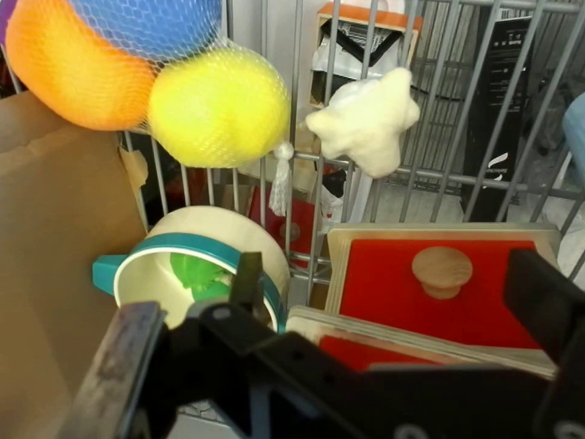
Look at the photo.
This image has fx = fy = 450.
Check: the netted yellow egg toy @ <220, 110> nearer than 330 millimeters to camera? yes
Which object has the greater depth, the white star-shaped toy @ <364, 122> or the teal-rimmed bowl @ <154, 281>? the teal-rimmed bowl
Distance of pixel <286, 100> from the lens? 252 millimeters
